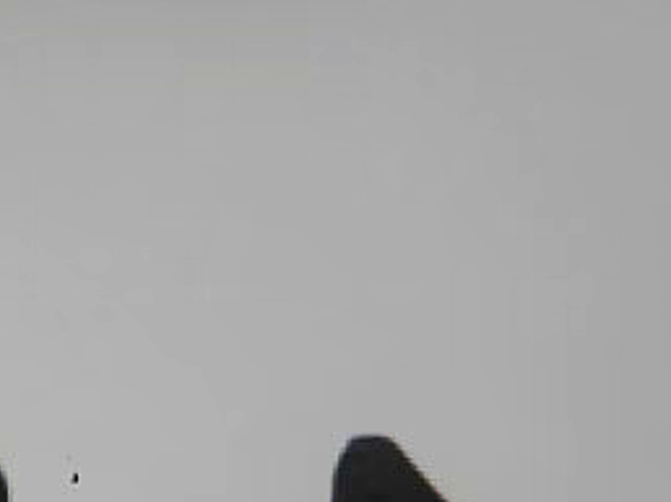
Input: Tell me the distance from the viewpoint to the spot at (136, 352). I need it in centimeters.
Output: 39.0 centimeters
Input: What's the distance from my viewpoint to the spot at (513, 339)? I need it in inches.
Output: 16.2 inches
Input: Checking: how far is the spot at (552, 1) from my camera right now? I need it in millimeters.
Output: 516 millimeters
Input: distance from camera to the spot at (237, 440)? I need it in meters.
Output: 0.375 meters
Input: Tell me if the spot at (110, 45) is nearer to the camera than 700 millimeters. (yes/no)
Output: yes
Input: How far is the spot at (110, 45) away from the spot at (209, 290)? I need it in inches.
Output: 4.7 inches
